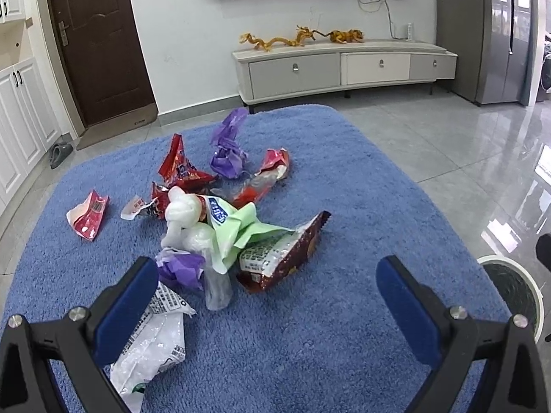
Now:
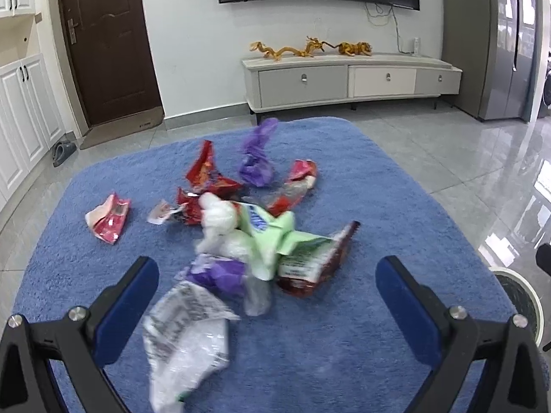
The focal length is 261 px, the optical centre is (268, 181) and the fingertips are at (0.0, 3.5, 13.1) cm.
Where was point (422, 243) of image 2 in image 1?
[402, 233]
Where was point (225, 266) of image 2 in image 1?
[182, 259]
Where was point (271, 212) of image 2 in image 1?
[235, 204]
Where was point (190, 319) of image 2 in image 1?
[150, 312]
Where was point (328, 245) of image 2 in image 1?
[291, 237]
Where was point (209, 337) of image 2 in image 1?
[167, 330]
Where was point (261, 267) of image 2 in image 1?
[219, 261]
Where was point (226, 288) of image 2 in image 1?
[185, 282]
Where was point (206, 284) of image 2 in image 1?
[166, 277]
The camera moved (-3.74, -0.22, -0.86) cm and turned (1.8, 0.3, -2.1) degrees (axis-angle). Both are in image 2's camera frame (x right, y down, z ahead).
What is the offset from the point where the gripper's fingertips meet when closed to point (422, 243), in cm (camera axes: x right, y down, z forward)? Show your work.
Match in image 1: (402, 233)
Lens distortion: too large to triangulate
Estimated depth ≈ 24.6 cm
Right of the camera ≈ 17.1 cm
Down from the camera ≈ 6.9 cm
From the fingertips = (right, down, depth) − fingertips = (17.1, 6.9, 24.6) − (0.0, 3.5, 13.1) = (17.1, 3.4, 11.5) cm
Would closing now pinch that exact spot? no
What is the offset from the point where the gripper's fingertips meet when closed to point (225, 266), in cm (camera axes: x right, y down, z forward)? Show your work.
Match in image 1: (182, 259)
Lens distortion: too large to triangulate
Estimated depth ≈ 19.7 cm
Right of the camera ≈ -3.4 cm
Down from the camera ≈ 6.8 cm
From the fingertips = (right, down, depth) − fingertips = (-3.4, 6.8, 19.7) − (0.0, 3.5, 13.1) = (-3.4, 3.3, 6.6) cm
Would closing now pinch that exact spot? no
